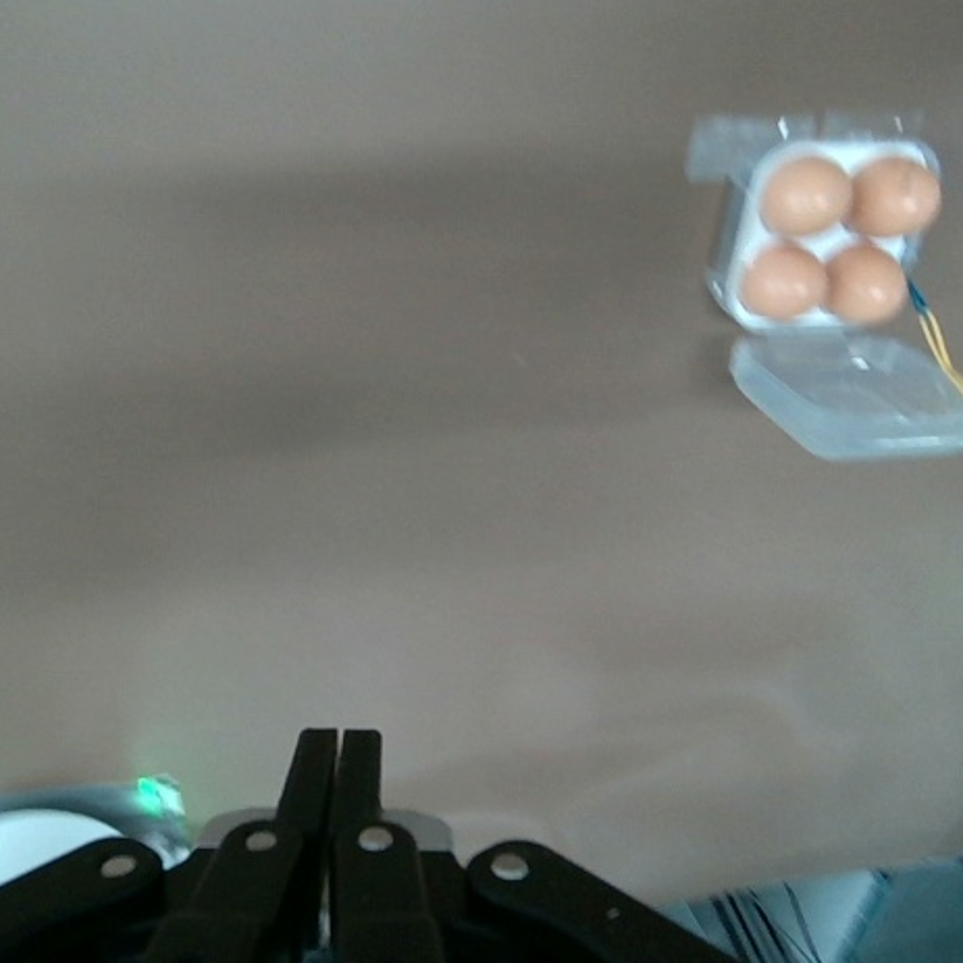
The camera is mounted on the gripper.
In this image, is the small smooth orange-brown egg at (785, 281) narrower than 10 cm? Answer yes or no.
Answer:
Yes
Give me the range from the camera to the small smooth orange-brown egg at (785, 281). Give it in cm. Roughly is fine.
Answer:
About 42 cm
